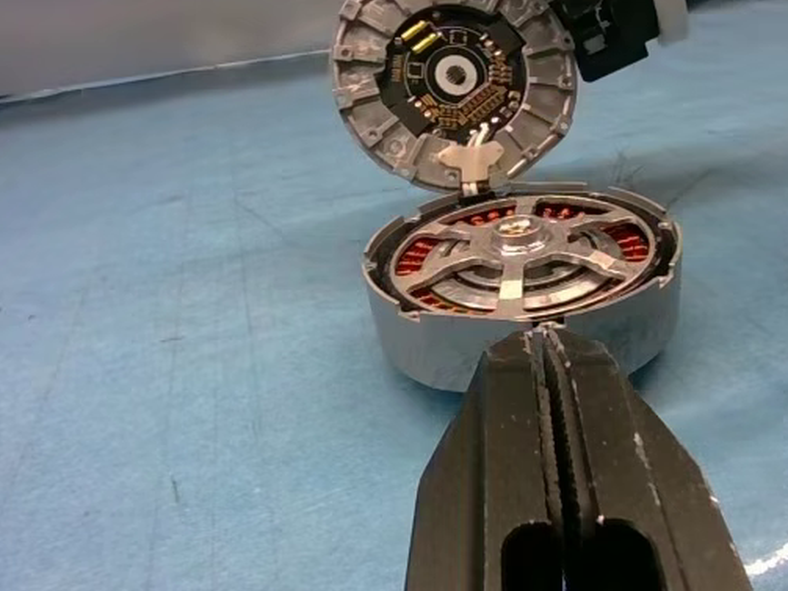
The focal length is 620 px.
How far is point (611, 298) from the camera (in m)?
0.18
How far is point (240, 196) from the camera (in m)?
0.39
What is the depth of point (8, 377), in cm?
25.2
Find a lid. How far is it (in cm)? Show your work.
Location: (453, 57)
Opposite edges: (357, 139), (549, 8)
Size in pixels = √((549 − 357)² + (139 − 8)²) = 232 px
Real size ≈ 8.4 cm
Distance from the camera = focal length × real size / size in pixels = 620 × 8.4 / 232 = 22.4 cm
